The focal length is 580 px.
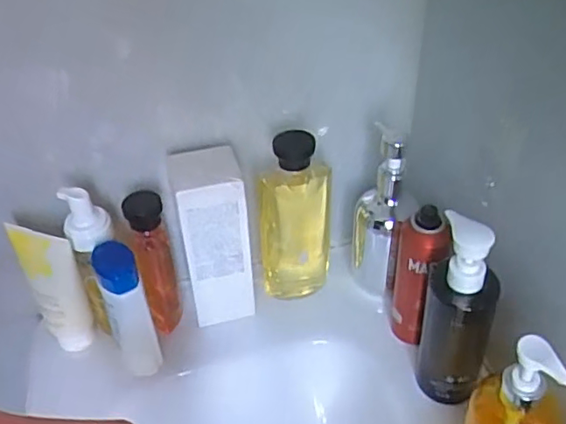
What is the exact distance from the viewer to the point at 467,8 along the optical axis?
1.799ft

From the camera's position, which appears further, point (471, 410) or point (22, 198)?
point (22, 198)

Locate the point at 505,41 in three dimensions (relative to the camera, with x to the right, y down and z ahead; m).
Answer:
(0.217, -0.166, 0.561)

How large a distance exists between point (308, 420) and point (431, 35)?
42.9 centimetres

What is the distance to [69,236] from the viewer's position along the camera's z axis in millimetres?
562

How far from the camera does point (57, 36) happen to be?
877 millimetres

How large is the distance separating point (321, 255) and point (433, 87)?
0.241 metres

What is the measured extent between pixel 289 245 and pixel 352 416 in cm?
20.5

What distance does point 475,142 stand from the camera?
624 millimetres

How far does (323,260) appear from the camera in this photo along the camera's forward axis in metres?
0.730

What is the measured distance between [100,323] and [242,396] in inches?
6.98

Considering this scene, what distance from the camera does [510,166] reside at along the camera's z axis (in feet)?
2.027

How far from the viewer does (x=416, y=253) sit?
561mm

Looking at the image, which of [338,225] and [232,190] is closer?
[232,190]

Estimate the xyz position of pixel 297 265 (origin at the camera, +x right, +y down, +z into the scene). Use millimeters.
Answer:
(18, 66, 719)

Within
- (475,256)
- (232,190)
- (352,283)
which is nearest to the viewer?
(475,256)

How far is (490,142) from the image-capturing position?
0.617 meters

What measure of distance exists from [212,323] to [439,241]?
0.915 ft

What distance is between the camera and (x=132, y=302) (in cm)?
55.1

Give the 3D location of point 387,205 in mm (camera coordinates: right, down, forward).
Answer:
(112, -7, 619)

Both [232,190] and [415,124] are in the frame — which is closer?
[232,190]

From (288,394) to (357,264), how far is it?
7.53 inches

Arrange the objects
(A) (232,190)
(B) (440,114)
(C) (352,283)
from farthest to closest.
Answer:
(C) (352,283)
(B) (440,114)
(A) (232,190)
